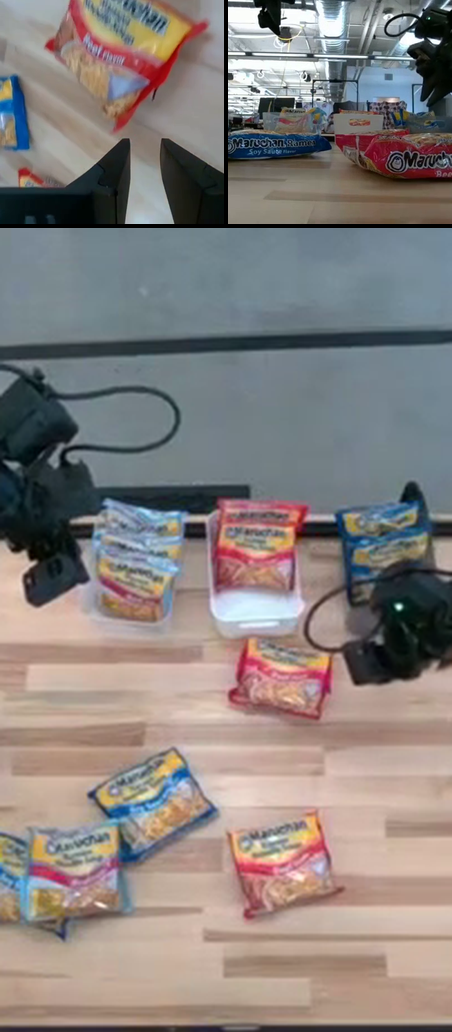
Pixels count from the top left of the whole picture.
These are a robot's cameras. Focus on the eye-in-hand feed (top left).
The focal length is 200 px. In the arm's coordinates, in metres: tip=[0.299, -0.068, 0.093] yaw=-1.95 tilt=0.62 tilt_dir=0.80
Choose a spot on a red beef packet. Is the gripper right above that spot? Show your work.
Red beef packet: pixel (121, 56)
Going straight down, the gripper lands at: (195, 120)
Gap right in the picture ~ -0.052 m
Gap up in the picture ~ 0.058 m
Picture right, in the arm's axes = (cos(yaw), sin(yaw)) = (cos(-1.95), sin(-1.95)) = (-0.370, -0.929)
Picture up, in the arm's axes = (-sin(yaw), cos(yaw)) = (0.929, -0.370)
Move = gap right * picture right + gap up * picture up = -0.052 * (-0.370, -0.929) + 0.058 * (0.929, -0.370) = (0.073, 0.027) m
Goal = tip + move = (0.299, -0.068) + (0.073, 0.027) = (0.372, -0.041) m
Distance to move = sqrt(0.073**2 + 0.027**2) = 0.078 m
Lined up (within 0.02 m)? 0.078 >= 0.02, so no
